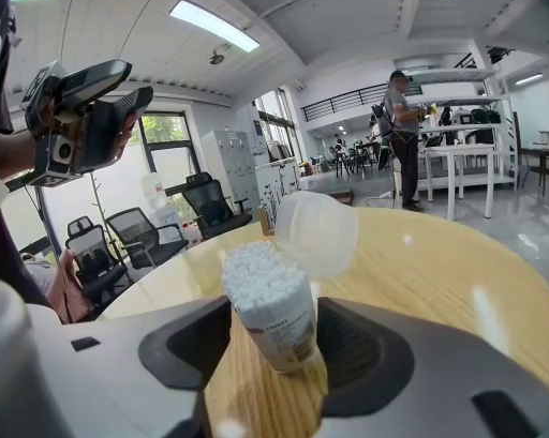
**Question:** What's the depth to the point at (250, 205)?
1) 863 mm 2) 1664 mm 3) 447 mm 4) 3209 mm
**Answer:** 4)

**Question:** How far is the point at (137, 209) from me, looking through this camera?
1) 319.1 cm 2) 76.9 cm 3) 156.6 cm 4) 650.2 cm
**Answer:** 3)

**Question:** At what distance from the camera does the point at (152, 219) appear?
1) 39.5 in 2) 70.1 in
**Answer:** 2)

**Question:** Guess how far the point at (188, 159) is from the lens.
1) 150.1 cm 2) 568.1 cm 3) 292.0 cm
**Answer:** 3)

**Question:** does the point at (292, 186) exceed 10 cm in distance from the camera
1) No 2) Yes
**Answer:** 2)

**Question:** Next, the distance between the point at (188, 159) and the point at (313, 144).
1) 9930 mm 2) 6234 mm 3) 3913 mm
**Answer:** 3)

